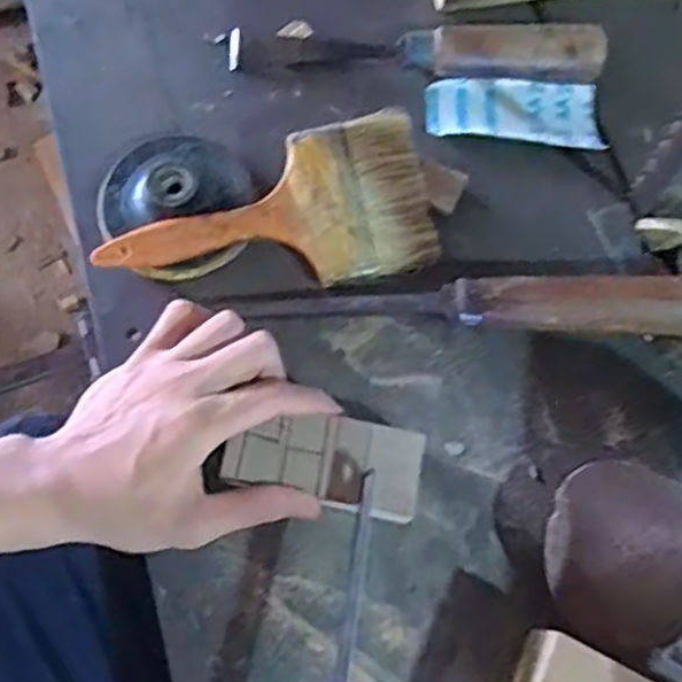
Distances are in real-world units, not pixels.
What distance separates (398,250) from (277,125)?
0.115 meters

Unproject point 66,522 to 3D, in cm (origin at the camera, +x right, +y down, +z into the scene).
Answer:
(-12.9, 8.5, 35.2)

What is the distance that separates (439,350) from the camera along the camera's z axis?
0.427 meters

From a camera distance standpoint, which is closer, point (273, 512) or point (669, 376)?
point (273, 512)

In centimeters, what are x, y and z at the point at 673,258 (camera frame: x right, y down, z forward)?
(19.2, -4.8, 45.7)

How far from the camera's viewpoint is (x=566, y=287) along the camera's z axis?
414mm

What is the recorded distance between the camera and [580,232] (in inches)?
17.93

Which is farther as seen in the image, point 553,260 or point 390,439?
point 553,260

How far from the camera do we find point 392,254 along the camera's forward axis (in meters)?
0.430

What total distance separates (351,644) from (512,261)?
226 mm

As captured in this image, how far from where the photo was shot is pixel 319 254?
0.421 meters

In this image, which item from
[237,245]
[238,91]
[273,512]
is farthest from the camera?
[238,91]

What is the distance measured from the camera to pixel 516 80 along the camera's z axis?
0.475 meters

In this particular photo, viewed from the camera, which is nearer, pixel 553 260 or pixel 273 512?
pixel 273 512

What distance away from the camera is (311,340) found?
0.423 m

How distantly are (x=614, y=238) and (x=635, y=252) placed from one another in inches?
0.55

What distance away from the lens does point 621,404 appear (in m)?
0.424

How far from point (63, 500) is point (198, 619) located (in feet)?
0.302

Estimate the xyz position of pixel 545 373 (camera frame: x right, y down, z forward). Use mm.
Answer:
(111, 17, 428)

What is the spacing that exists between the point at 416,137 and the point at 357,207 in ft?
0.181

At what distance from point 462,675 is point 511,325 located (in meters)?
0.177

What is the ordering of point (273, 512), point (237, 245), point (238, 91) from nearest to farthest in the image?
point (273, 512) < point (237, 245) < point (238, 91)

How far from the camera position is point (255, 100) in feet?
1.541
